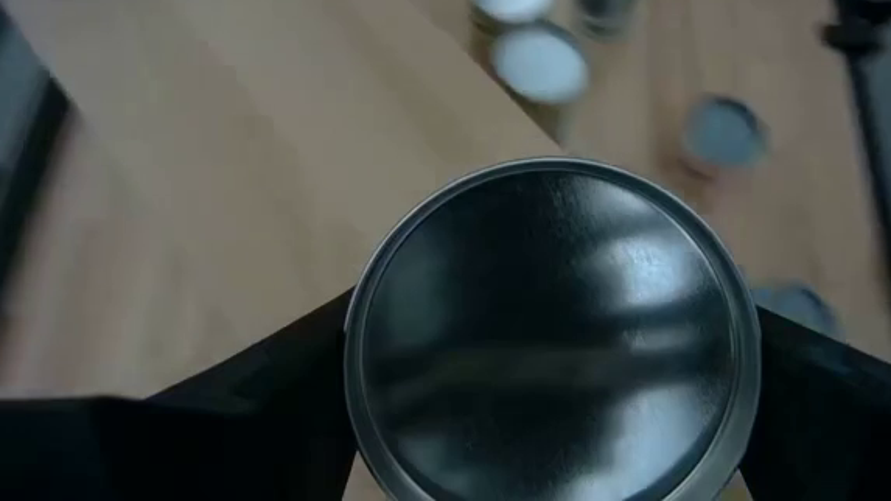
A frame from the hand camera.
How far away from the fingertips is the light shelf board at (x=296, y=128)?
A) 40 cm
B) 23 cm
B) 23 cm
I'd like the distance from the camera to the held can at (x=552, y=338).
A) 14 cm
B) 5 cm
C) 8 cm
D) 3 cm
C) 8 cm
